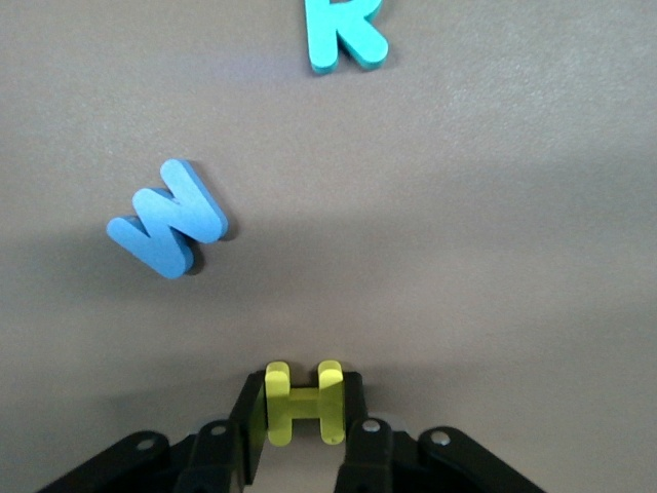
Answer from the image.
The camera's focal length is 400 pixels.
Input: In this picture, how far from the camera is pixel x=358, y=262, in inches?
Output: Roughly 5.8 inches
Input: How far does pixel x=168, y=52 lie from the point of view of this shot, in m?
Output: Roughly 0.137 meters
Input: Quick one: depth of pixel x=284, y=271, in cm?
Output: Roughly 14.9 centimeters
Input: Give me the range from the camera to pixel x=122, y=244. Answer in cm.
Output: Roughly 14.4 centimeters
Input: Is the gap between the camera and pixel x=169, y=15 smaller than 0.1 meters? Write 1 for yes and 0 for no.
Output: 0
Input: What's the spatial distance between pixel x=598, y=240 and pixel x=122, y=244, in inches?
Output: Roughly 6.7 inches
